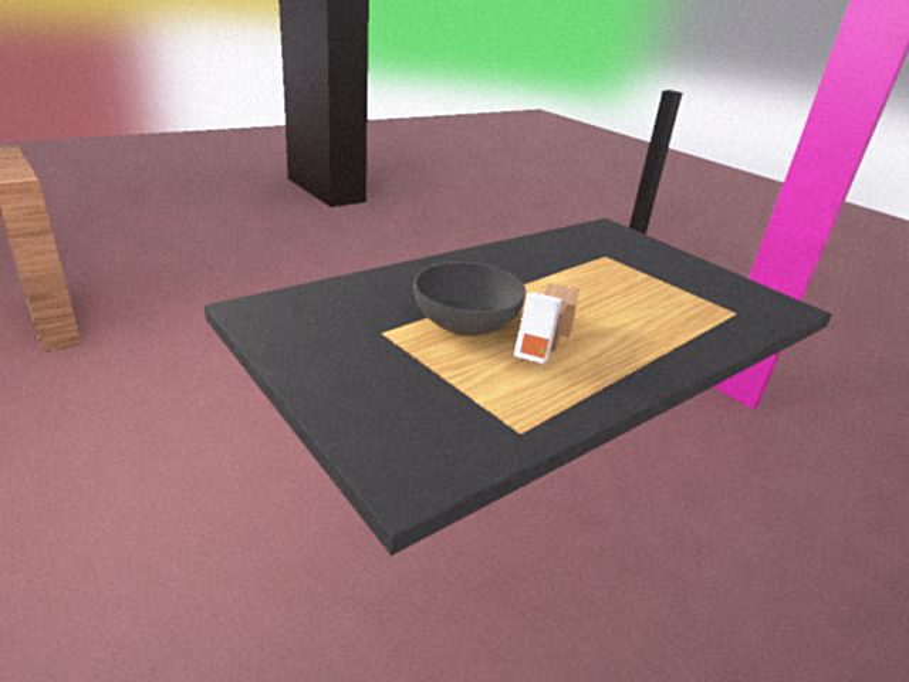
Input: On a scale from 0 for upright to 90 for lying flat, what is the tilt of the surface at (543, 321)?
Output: about 21 deg
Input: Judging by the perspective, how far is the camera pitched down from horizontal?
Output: about 31 deg
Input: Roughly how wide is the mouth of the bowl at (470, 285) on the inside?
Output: about 16 centimetres
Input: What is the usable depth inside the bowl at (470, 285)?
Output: about 5 centimetres
